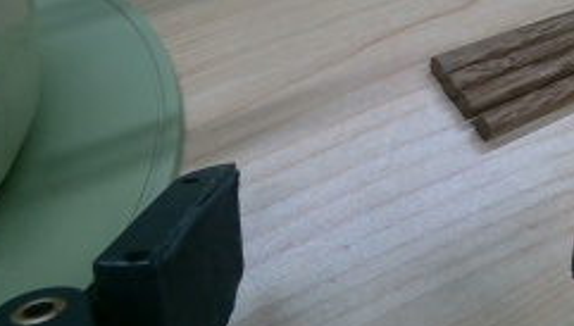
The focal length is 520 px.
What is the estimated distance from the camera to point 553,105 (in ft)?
0.44

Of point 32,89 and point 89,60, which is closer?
point 32,89

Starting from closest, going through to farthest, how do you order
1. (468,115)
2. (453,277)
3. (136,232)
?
1. (136,232)
2. (453,277)
3. (468,115)

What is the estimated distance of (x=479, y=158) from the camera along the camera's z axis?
0.431 ft

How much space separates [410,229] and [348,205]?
0.64 inches

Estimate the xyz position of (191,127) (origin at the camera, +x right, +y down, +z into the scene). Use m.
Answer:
(-0.025, -0.010, 0.144)

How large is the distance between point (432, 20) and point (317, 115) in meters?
0.05

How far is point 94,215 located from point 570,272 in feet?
0.37

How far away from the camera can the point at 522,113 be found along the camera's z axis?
0.13 m

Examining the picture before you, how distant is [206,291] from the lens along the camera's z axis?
3.17 inches

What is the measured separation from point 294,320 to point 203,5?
105mm

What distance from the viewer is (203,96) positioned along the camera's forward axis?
0.15 metres

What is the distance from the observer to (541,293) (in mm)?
111

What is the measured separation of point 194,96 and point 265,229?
1.85 inches

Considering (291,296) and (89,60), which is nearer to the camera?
(291,296)

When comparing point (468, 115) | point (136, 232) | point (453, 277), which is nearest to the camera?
point (136, 232)

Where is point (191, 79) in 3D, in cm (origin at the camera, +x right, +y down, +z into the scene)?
(-2.7, -2.4, 15.3)

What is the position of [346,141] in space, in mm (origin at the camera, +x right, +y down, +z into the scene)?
(16, -6, 137)

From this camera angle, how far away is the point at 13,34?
0.10 m

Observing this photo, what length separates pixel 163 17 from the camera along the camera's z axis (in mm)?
168

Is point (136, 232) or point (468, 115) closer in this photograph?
point (136, 232)

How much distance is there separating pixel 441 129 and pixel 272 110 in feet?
0.15

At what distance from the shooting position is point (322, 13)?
6.49 inches
